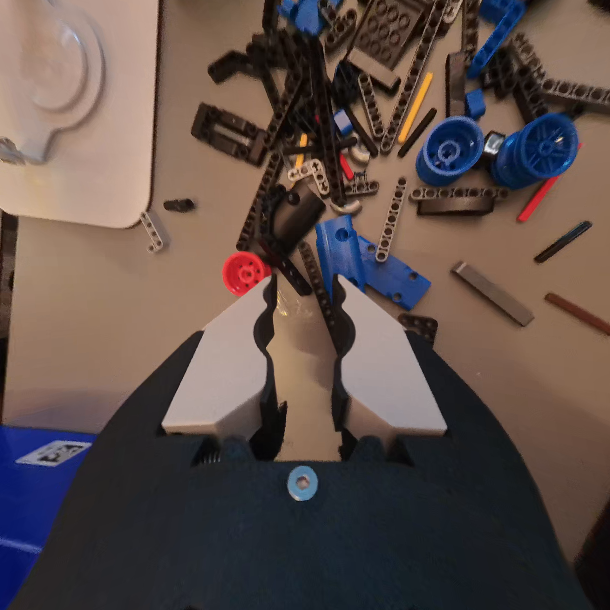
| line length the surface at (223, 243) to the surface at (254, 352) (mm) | 137 |
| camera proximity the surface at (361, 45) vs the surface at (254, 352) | surface at (254, 352) |
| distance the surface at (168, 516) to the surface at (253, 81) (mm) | 234 |
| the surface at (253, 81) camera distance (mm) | 178 |
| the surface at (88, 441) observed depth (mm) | 229 |
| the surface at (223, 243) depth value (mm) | 197 |
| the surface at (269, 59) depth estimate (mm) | 167 |
